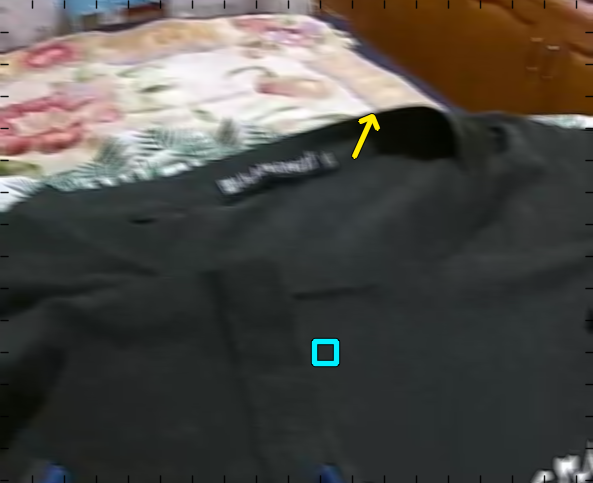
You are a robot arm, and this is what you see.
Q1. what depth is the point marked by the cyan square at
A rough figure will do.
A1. 17 cm

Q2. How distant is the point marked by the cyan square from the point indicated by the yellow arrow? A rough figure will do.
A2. 14 cm

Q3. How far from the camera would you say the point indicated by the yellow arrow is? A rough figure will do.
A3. 27 cm

